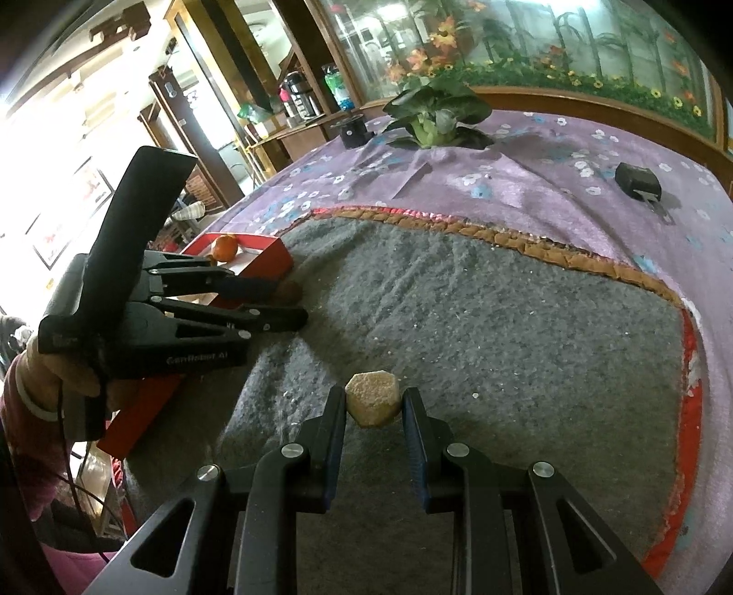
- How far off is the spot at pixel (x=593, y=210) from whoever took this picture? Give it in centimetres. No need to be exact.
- 18 centimetres.
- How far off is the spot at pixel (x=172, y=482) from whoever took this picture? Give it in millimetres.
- 145 millimetres.
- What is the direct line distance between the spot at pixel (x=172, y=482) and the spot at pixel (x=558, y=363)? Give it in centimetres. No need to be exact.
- 26 centimetres.
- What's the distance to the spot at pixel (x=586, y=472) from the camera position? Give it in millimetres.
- 83 millimetres.
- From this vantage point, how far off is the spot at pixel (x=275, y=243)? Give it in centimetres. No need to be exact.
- 23 centimetres.
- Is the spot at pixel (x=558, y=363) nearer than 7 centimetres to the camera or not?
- No.
